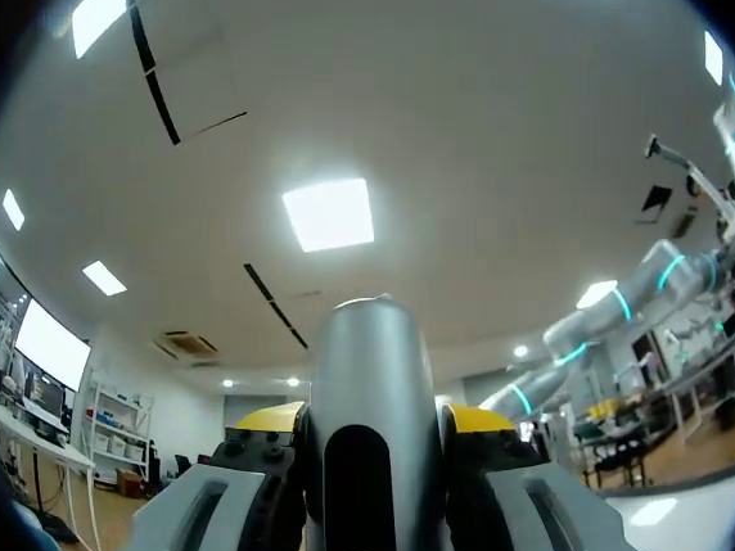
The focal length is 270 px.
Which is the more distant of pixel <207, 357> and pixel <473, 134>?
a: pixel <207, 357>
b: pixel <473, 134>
a: pixel <207, 357>
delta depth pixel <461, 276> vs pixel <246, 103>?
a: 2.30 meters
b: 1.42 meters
b: 1.42 meters
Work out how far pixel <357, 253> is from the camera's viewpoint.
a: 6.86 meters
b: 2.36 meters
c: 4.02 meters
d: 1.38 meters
b: 2.36 meters
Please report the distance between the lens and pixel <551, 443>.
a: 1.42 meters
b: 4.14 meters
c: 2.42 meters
a: 1.42 meters
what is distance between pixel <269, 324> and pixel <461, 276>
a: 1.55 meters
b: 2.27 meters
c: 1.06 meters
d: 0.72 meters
b: 2.27 meters
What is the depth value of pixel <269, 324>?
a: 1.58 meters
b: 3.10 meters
b: 3.10 meters
